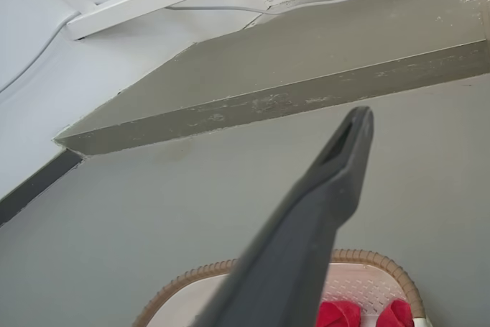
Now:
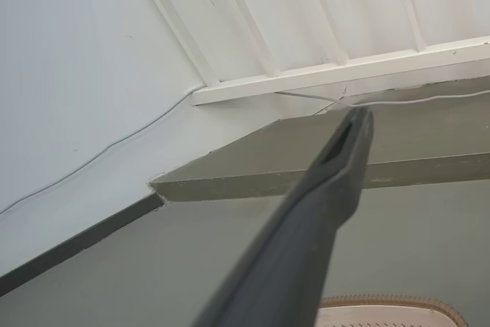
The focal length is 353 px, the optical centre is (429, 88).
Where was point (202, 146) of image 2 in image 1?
[106, 87]
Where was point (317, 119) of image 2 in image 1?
[243, 36]
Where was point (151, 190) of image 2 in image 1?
[60, 147]
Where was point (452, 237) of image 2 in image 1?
[405, 155]
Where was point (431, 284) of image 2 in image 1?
[382, 215]
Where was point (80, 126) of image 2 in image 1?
out of view
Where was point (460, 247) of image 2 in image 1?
[415, 166]
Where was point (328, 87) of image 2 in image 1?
out of view
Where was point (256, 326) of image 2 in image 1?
on the gripper
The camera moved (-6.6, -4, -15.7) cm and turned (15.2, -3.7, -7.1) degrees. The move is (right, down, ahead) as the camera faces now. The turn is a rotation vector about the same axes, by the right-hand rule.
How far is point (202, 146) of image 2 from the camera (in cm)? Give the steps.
Same point in image 1: (106, 87)
Lens distortion: too large to triangulate
Depth ≈ 98.4 cm
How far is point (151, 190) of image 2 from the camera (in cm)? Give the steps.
Same point in image 1: (60, 147)
Lens distortion: too large to triangulate
Depth ≈ 93.9 cm
